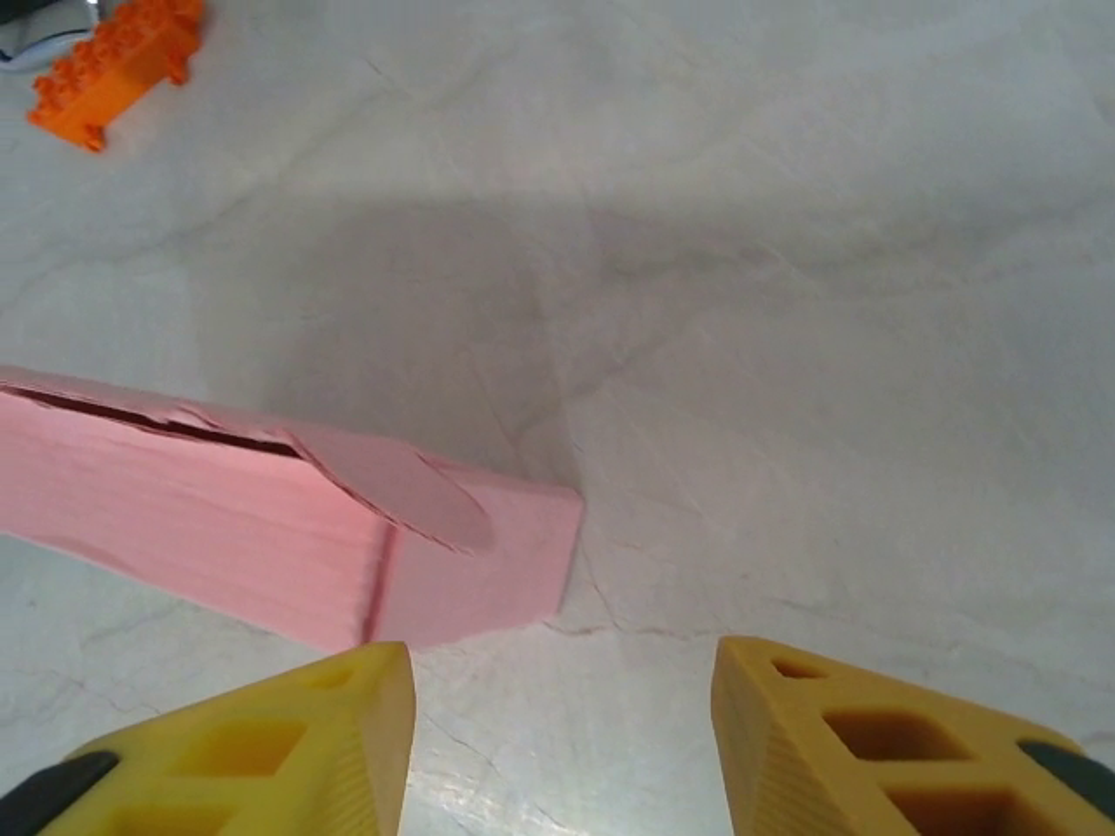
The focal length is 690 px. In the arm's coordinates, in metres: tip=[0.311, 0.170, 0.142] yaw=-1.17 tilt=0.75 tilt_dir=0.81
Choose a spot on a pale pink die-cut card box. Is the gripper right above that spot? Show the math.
Pale pink die-cut card box: pixel (335, 539)
Where the gripper would land: (706, 618)
Error right in the picture ≈ -0.059 m
Error up in the picture ≈ 0.021 m
Picture right, in the arm's axes = (cos(yaw), sin(yaw)) = (cos(-1.17), sin(-1.17)) = (0.390, -0.921)
Picture up, in the arm's axes = (-sin(yaw), cos(yaw)) = (0.921, 0.390)
Move = error right × picture right + error up × picture up = -0.059 × (0.390, -0.921) + 0.021 × (0.921, 0.390) = (-0.004, 0.063) m
Target = tip + move = (0.311, 0.170) + (-0.004, 0.063) = (0.307, 0.233) m
Length of the move = √((-0.004)² + 0.063²) = 0.063 m
Lined up (within 0.02 m)? 0.063 ≥ 0.02, so no
